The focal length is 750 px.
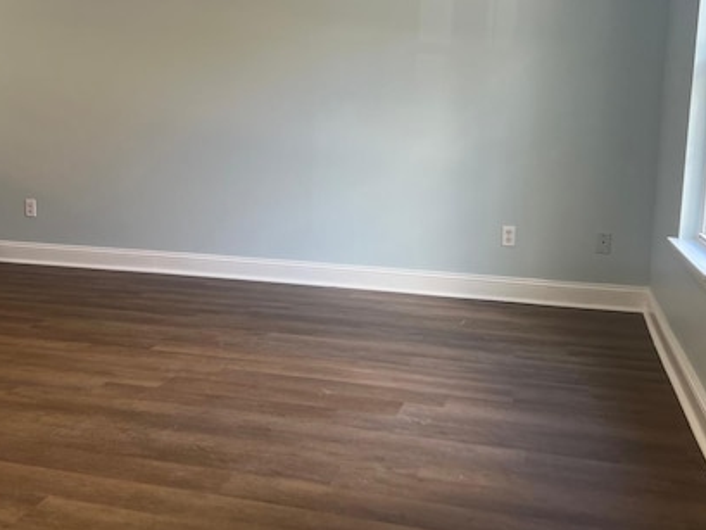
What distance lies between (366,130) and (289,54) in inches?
25.8

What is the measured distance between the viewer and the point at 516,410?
2.77m

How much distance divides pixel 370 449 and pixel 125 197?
3.05 metres

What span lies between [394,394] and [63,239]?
306cm

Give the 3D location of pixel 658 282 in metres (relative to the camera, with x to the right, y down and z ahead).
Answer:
(1.51, 0.08, 3.81)

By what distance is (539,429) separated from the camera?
2.62m

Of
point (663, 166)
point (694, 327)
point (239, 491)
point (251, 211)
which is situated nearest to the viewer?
point (239, 491)

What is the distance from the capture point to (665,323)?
11.4ft

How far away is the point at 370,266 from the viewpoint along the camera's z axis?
4.53 meters

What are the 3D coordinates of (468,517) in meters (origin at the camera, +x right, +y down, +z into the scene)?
(0.30, 0.66, 2.04)

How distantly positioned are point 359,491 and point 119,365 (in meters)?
1.39

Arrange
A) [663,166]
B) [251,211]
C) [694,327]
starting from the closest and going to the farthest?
[694,327] → [663,166] → [251,211]

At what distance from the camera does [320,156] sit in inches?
177

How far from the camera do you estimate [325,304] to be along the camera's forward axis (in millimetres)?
4163

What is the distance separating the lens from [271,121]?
4516 millimetres

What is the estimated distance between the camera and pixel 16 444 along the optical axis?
2.36m

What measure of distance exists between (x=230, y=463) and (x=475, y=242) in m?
2.46

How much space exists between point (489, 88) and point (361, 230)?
110cm

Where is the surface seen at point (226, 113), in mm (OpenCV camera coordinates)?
(-781, -942, 4567)

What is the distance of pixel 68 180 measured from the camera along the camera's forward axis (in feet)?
16.0

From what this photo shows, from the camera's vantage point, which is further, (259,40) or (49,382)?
(259,40)

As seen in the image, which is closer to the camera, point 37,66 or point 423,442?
point 423,442

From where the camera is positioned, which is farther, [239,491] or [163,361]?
[163,361]
